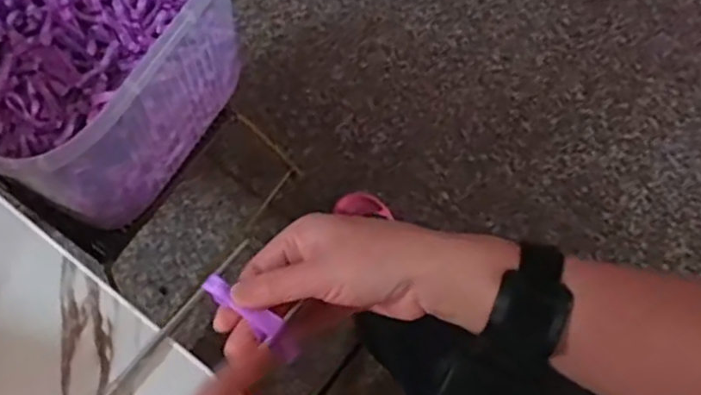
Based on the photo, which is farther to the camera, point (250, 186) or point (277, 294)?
point (250, 186)

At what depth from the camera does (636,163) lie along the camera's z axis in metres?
1.231

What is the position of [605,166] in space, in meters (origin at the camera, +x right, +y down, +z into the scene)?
(0.460, -0.055, 1.239)

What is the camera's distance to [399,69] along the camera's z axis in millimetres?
1344

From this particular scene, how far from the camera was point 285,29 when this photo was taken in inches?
55.52

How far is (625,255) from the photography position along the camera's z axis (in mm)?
1156

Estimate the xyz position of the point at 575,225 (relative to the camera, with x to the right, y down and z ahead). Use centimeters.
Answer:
(39.2, 4.9, 119.6)

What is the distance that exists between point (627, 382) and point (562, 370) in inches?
1.23

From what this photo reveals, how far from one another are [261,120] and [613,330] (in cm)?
101.5

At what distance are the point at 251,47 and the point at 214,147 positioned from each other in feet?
0.818

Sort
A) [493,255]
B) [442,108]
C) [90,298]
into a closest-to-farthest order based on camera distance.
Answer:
[493,255] → [90,298] → [442,108]

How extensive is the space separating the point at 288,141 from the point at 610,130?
1.941ft

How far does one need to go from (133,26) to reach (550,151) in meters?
0.776

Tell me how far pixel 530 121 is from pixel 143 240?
73.5cm

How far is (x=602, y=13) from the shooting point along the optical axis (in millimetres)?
1369

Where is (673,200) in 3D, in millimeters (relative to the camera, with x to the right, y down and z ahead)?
(564, 5, 1202)

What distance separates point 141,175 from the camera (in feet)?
2.499

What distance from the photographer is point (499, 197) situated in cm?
120.3

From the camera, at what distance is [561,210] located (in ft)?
3.935

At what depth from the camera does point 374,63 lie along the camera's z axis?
1341 mm

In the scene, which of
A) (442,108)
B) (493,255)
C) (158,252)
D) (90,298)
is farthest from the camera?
(442,108)

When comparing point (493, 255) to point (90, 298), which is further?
point (90, 298)
